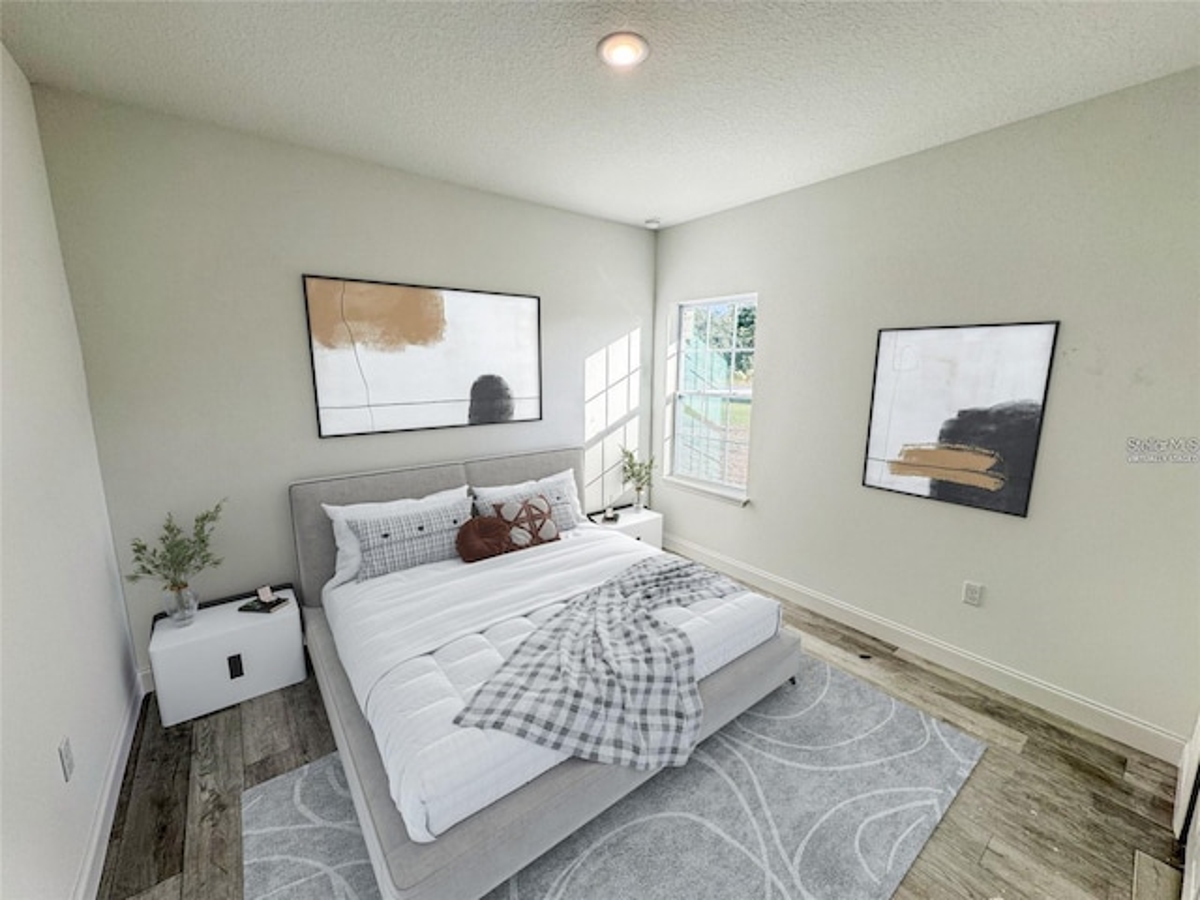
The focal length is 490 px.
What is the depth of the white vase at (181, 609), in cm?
231.6
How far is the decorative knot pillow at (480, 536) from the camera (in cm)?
279.7
